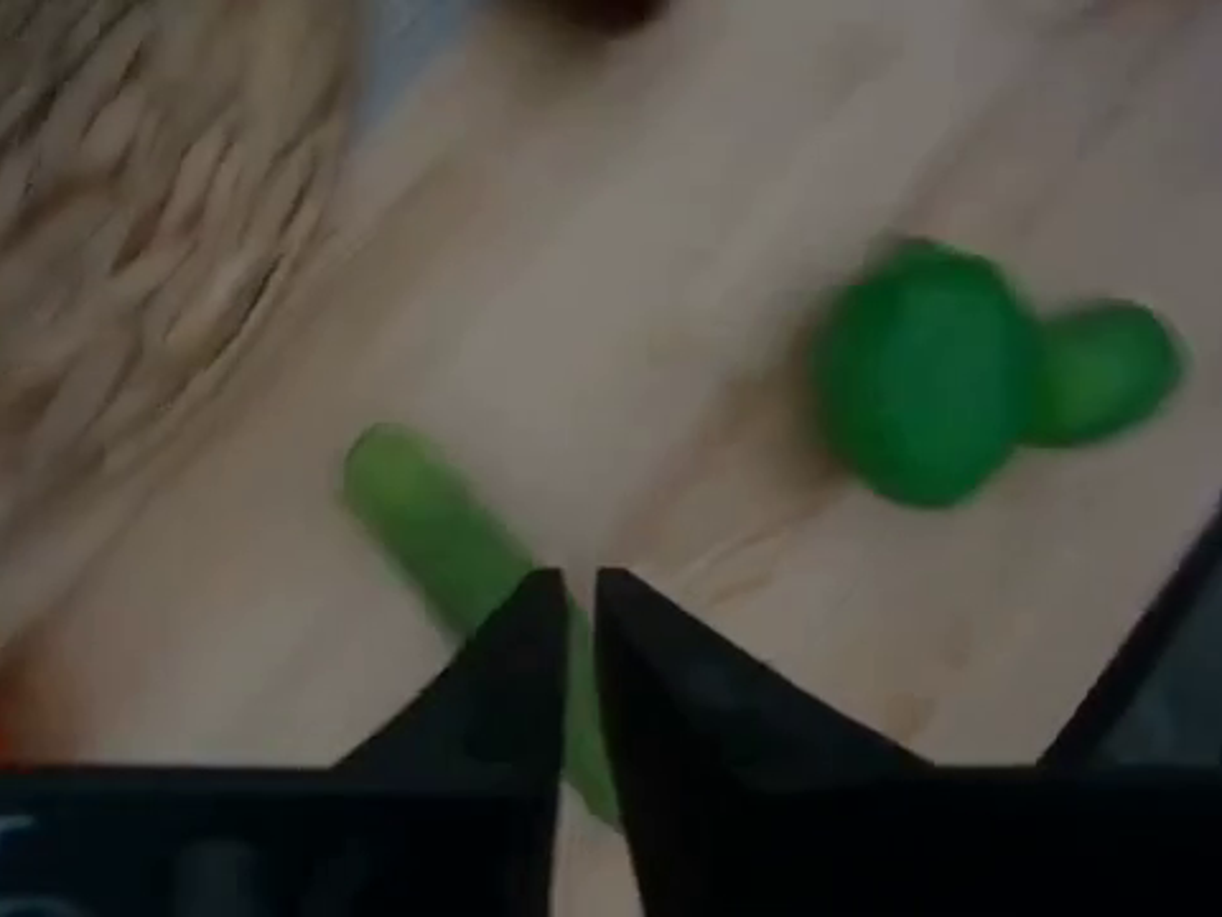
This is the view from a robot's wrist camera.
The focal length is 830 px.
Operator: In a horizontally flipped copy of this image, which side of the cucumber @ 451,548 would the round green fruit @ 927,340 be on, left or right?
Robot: Left
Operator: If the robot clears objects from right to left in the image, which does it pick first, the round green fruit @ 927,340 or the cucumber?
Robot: The round green fruit
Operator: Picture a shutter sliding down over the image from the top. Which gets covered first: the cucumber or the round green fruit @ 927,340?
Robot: The round green fruit
